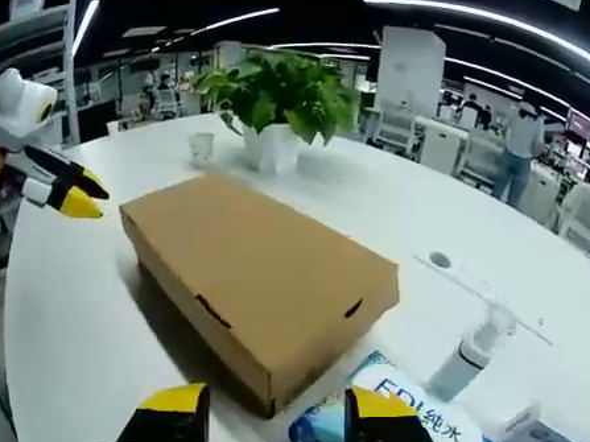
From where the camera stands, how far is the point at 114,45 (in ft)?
14.271

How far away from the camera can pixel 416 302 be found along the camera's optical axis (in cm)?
32.4

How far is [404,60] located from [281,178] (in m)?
5.592

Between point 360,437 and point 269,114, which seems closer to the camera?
point 360,437

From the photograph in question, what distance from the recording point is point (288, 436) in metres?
0.173

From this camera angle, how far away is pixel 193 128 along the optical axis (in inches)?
48.92

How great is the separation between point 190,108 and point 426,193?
18.074ft

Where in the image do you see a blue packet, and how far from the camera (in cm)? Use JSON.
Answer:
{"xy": [457, 432], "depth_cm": 12.0}

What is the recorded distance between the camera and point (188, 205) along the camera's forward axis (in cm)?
30.2

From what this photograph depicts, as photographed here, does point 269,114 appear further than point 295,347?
Yes

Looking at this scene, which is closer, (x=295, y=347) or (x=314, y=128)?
(x=295, y=347)

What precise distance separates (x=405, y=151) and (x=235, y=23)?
498.6 centimetres

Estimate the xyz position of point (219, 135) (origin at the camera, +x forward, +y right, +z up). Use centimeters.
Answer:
(109.5, -30.5, 36.3)

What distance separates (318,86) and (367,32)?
19.539 feet

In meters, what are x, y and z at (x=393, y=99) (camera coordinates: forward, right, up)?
(5.005, 1.986, 2.483)

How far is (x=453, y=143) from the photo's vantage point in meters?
2.591

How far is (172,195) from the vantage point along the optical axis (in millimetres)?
324

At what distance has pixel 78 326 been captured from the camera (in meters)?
0.235
